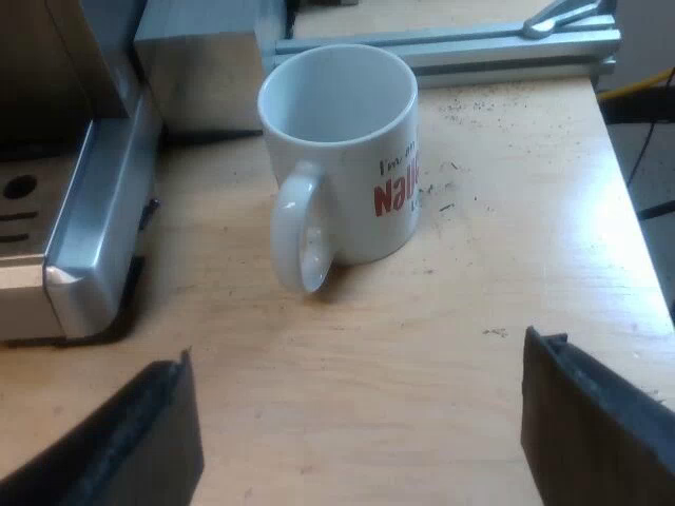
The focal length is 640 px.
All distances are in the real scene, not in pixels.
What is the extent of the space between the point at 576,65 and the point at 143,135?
304 millimetres

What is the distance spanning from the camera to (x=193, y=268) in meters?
0.40

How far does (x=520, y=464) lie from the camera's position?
30.4 centimetres

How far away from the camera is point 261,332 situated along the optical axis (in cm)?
36.6

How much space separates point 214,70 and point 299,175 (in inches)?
5.94

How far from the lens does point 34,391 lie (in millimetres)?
357

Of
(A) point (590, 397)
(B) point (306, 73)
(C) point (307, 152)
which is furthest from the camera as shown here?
(B) point (306, 73)

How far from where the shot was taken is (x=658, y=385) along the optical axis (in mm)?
321

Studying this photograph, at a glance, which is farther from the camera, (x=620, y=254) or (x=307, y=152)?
(x=620, y=254)

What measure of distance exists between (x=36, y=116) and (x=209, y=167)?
0.366 feet

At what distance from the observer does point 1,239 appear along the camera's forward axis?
0.35 metres

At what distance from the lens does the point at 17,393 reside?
0.36 m

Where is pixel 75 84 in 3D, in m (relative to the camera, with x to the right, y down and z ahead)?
(-0.162, -0.107, 0.388)

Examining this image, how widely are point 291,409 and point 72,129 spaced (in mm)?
225

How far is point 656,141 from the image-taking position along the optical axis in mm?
1506

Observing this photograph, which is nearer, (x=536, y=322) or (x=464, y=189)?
(x=536, y=322)

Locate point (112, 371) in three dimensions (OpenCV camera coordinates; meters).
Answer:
(-0.130, 0.060, 0.360)

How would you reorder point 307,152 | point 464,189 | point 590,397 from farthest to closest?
point 464,189 → point 307,152 → point 590,397

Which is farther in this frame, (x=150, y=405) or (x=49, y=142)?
(x=49, y=142)

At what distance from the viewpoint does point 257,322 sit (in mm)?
370

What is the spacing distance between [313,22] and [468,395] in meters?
0.36

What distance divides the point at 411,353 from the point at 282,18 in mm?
306

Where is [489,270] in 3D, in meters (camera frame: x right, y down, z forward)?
(0.083, 0.004, 0.375)
